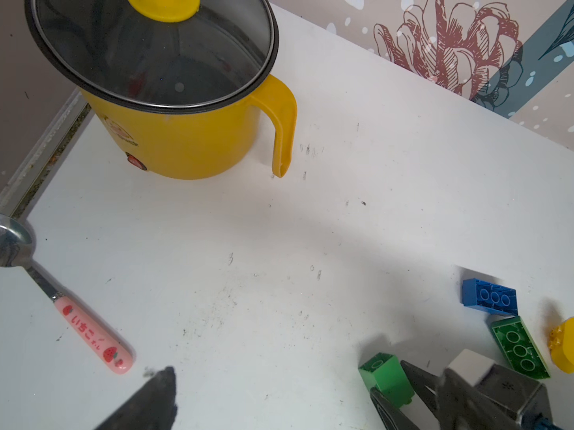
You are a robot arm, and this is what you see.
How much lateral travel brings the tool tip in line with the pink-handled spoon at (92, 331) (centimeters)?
left by 18 centimeters

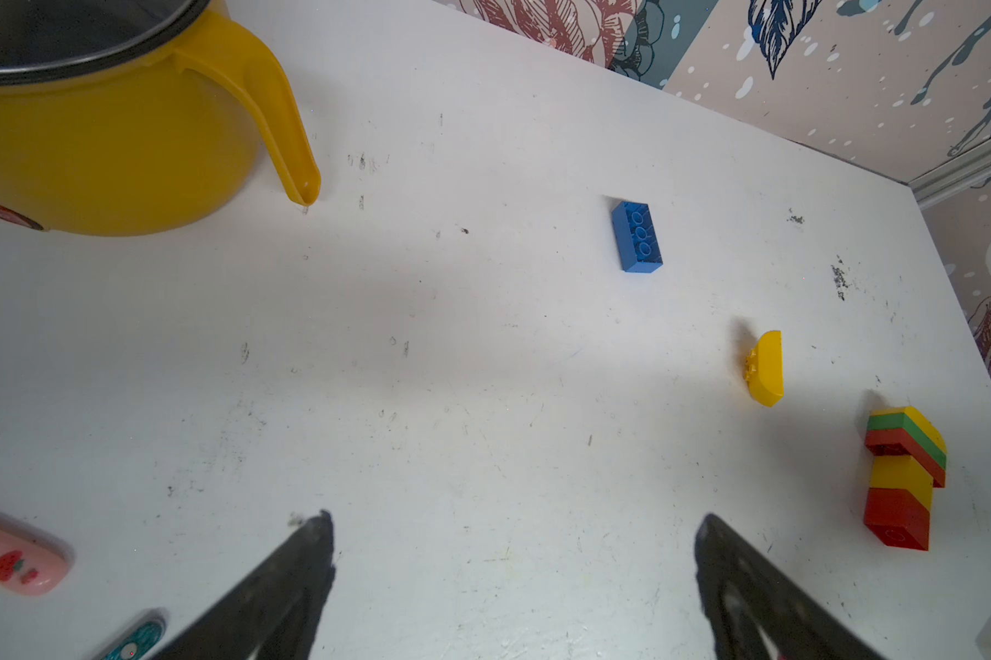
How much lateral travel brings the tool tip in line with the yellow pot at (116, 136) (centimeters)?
left by 18 centimeters

